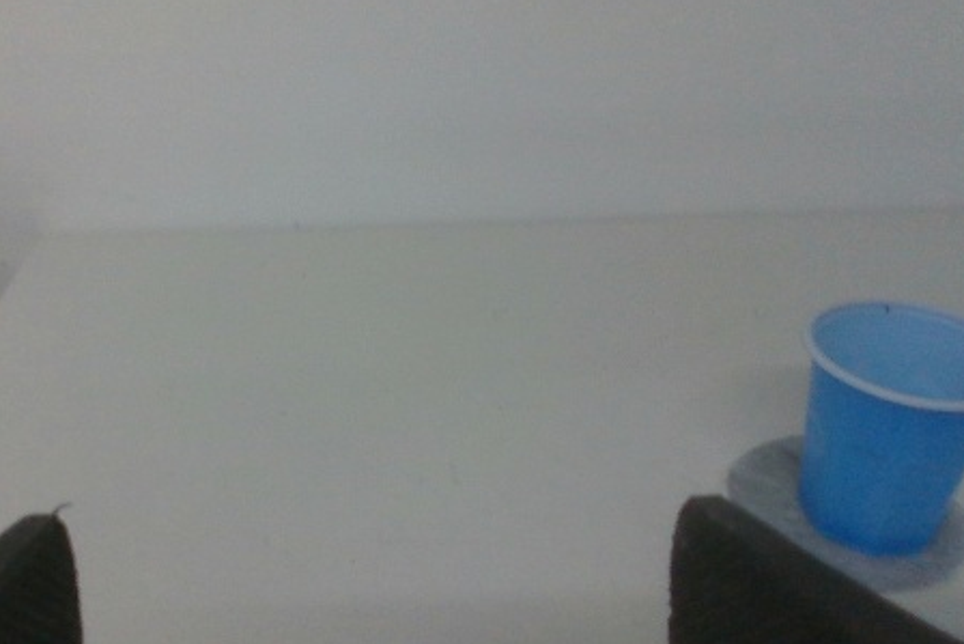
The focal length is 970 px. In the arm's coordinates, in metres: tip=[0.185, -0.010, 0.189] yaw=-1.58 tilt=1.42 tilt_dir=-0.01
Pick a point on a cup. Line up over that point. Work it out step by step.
Cup: at (902, 429)
Where the gripper would land: below the picture
Gap right in the picture: about 0.179 m
Gap up in the picture: about 0.170 m
Picture right, in the arm's axes = (cos(yaw), sin(yaw)) = (cos(-1.58), sin(-1.58)) = (-0.009, -1.000)
Picture up, in the arm's axes = (-sin(yaw), cos(yaw)) = (1.000, -0.009)
Move = gap right * picture right + gap up * picture up = 0.179 * (-0.009, -1.000) + 0.170 * (1.000, -0.009) = (0.168, -0.181) m
Target = tip + move = (0.185, -0.010) + (0.168, -0.181) = (0.353, -0.191) m
Distance to move = sqrt(0.168^2 + (-0.181)^2) = 0.247 m
Lined up before moving (within 0.02 m)? 0.247 >= 0.02, so no
